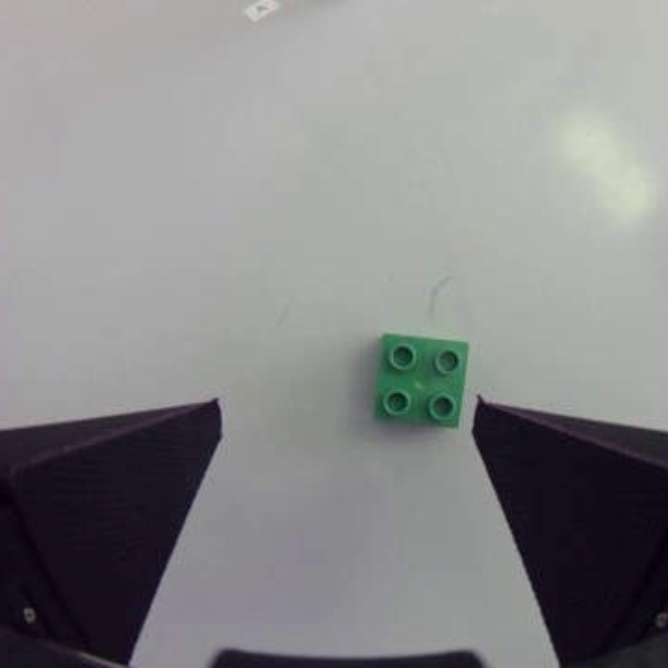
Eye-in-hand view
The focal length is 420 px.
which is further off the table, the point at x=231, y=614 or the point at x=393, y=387 point at x=393, y=387
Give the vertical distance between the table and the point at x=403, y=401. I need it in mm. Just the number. 20
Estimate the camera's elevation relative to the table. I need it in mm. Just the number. 169
